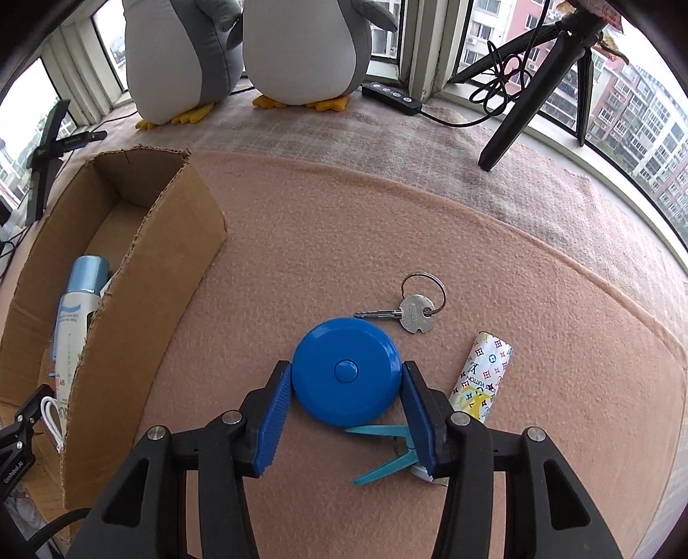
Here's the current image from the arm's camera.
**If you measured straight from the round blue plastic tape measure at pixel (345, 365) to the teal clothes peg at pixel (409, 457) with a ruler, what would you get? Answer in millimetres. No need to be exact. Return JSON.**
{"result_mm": 49}

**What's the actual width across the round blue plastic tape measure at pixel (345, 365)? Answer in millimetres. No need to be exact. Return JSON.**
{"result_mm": 47}

